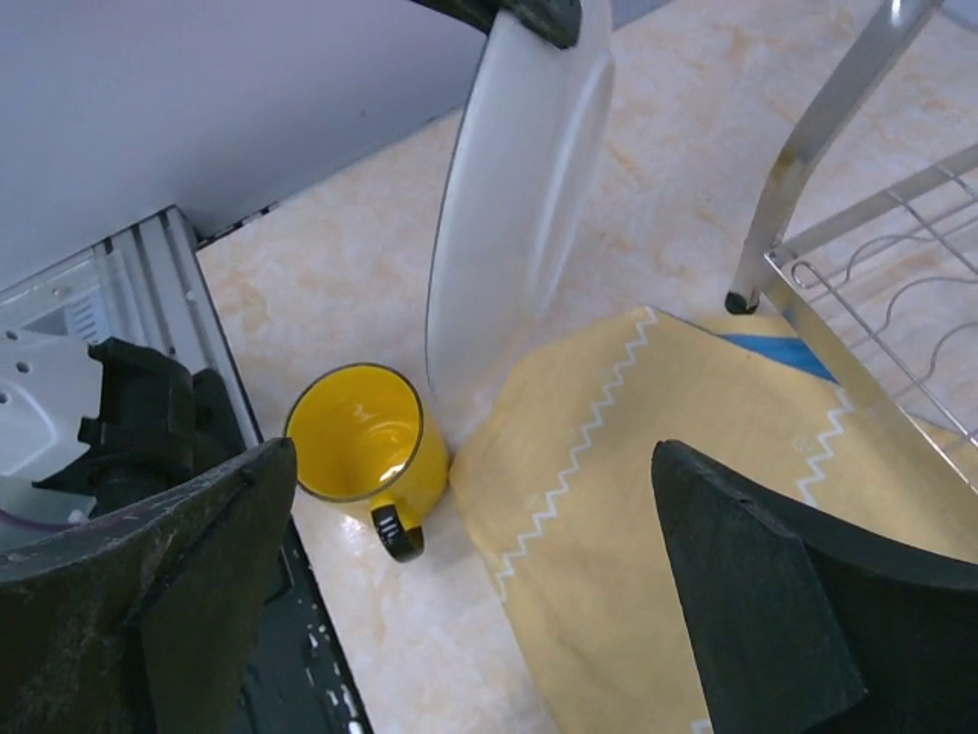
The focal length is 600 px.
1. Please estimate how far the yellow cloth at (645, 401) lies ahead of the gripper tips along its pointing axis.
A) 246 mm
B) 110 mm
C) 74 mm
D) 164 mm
D
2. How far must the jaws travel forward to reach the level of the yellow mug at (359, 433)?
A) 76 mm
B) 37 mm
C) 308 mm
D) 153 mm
D
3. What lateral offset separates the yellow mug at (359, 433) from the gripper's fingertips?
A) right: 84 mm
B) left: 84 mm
B
